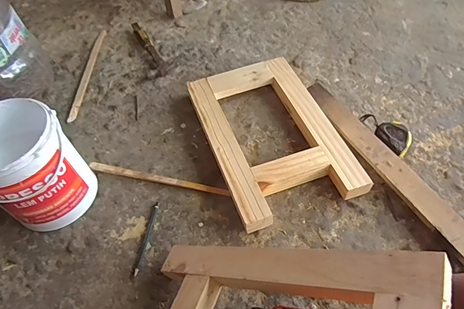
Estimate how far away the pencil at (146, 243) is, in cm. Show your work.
Edges: (158, 202), (133, 277)
Real size across the line of sight ≈ 15.4 cm
Apparent size = √((158 − 133)² + (277 − 202)²) = 79 px
Focal length ≈ 350 px
Depth = focal length × real size ÷ apparent size = 350 × 15.4 ÷ 79 = 68.2 cm
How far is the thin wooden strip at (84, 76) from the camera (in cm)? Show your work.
Edges: (103, 30), (69, 123)
Real size across the line of sight ≈ 27.8 cm
Apparent size = √((103 − 69)² + (123 − 30)²) = 99 px
Depth = focal length × real size ÷ apparent size = 350 × 27.8 ÷ 99 = 98.3 cm
